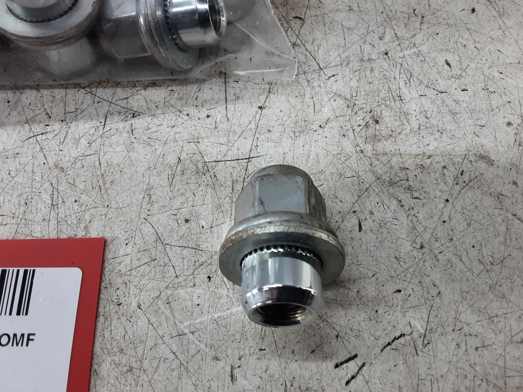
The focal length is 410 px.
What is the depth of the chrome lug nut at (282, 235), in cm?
10.3
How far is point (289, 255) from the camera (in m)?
0.088
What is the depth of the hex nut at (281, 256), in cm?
10.3
